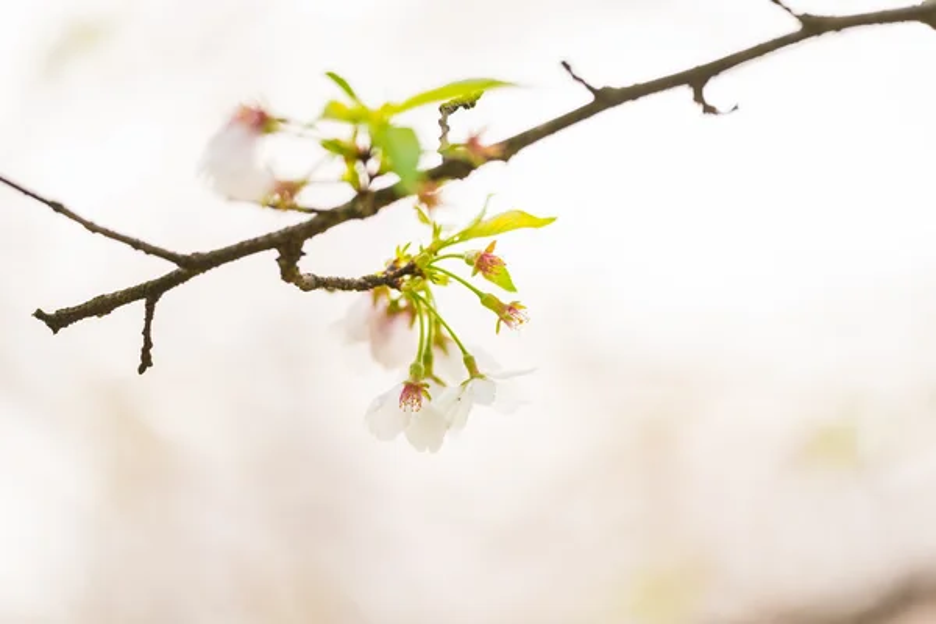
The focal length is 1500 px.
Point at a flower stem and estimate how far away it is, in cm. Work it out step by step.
Pixel: (421, 333)
Endpoints: (421, 306), (421, 361)
Apparent size = 361 - 306 = 55 px
Actual size ≈ 1.8 cm
Depth = focal length · actual size / apparent size = 1500 · 1.8 / 55 = 49.1 cm
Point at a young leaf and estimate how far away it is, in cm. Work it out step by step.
Pixel: (450, 92)
Endpoints: (390, 108), (510, 83)
Apparent size = √((510 - 390)² + (108 - 83)²) = 123 px
Actual size ≈ 3.3 cm
Depth = focal length · actual size / apparent size = 1500 · 3.3 / 123 = 40.2 cm
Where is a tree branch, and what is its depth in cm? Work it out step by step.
Pixel: (147, 334)
Endpoints: (142, 373), (153, 295)
Apparent size = √((153 - 142)² + (373 - 295)²) = 79 px
Actual size ≈ 2.4 cm
Depth = focal length · actual size / apparent size = 1500 · 2.4 / 79 = 45.6 cm
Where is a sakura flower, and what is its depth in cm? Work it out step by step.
Pixel: (241, 156)
Endpoints: (234, 200), (247, 106)
Apparent size = √((247 - 234)² + (200 - 106)²) = 95 px
Actual size ≈ 2.6 cm
Depth = focal length · actual size / apparent size = 1500 · 2.6 / 95 = 41.1 cm
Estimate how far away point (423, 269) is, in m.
0.482
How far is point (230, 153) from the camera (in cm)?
41.9
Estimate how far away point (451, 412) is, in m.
0.509
